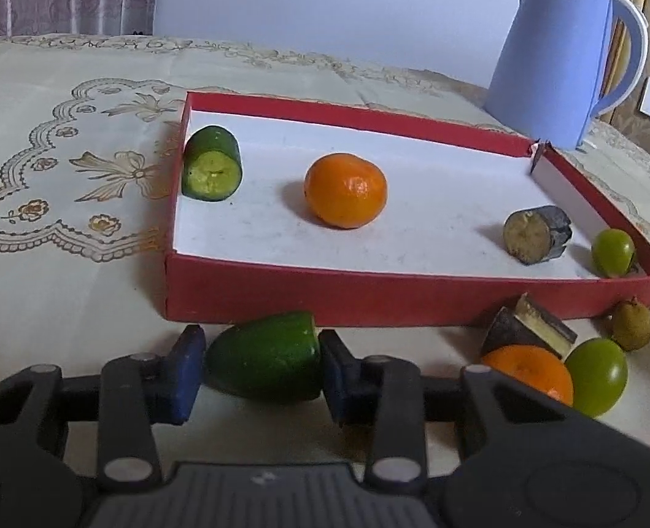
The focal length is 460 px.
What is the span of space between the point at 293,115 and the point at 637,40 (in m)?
0.488

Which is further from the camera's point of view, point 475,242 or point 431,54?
point 431,54

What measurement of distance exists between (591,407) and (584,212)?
21.6 cm

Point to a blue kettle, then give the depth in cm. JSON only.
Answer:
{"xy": [562, 60], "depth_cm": 48.1}

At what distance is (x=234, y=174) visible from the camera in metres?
0.242

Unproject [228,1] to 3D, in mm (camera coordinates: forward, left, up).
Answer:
(1086, 250, 718)

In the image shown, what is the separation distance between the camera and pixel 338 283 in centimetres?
17.3

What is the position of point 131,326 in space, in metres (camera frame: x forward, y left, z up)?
(0.166, 0.075, -0.025)

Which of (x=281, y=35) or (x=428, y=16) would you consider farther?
(x=281, y=35)

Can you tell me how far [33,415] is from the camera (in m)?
0.070

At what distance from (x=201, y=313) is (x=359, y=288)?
0.203ft

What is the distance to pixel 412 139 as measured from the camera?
0.350 meters

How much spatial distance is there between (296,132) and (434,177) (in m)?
0.111

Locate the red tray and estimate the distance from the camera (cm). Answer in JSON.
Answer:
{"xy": [399, 306], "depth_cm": 18.9}

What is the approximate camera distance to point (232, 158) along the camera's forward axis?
0.239 meters

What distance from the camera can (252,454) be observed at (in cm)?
13.7

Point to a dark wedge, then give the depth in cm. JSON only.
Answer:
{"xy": [525, 324], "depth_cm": 17.9}

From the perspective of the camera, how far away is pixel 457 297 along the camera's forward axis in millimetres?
191

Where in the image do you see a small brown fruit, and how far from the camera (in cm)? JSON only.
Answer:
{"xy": [633, 324], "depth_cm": 22.0}

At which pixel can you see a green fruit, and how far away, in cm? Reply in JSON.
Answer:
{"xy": [612, 252], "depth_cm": 27.3}

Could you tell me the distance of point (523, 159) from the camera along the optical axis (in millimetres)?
387

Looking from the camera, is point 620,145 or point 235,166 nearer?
point 235,166
